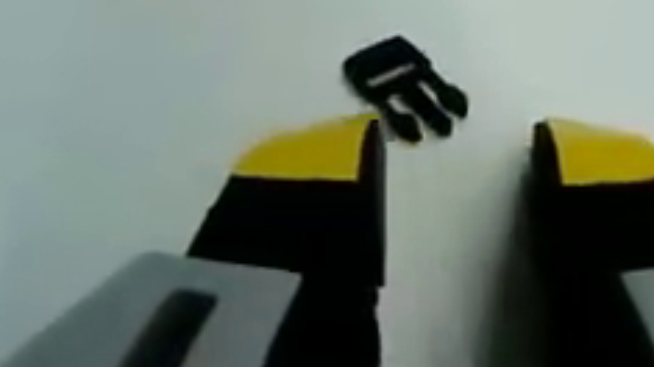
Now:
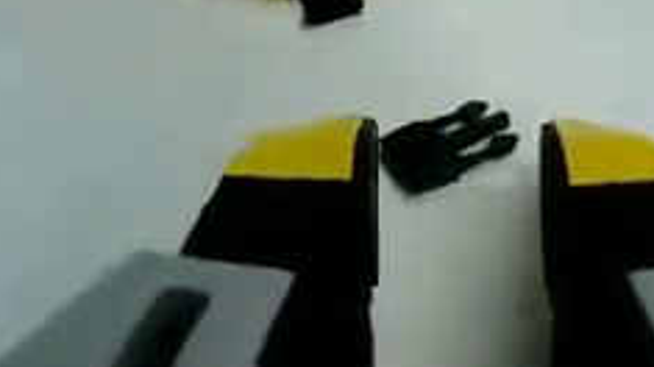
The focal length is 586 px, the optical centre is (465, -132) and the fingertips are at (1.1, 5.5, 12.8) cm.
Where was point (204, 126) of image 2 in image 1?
[219, 51]
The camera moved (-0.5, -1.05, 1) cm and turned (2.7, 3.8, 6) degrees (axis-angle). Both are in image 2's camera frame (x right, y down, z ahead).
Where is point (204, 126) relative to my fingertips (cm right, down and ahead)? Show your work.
In image 1: (219, 51)
Lens distortion: too large to triangulate
Depth ~ 13.9 cm
Right of the camera ~ -7.2 cm
Down from the camera ~ 7.1 cm
From the fingertips = (right, down, depth) - fingertips = (-7.2, 7.1, 13.9) - (1.1, 5.5, 12.8) = (-8.3, 1.6, 1.1) cm
Is that point where the fingertips would close? no
